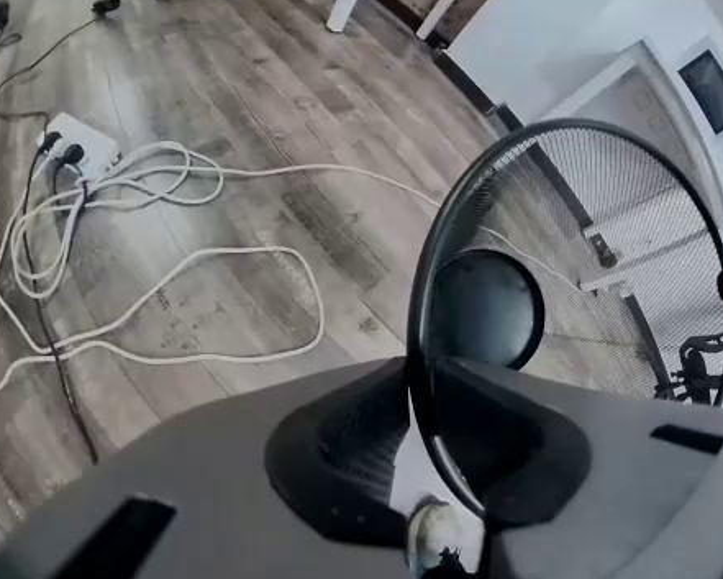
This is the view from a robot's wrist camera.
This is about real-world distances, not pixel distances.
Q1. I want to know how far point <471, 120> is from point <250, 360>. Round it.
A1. About 126 cm

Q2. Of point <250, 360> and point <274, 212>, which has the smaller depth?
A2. Point <250, 360>

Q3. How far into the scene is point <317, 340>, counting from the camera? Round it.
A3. About 46 cm

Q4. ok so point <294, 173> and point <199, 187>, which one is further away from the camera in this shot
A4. Point <294, 173>

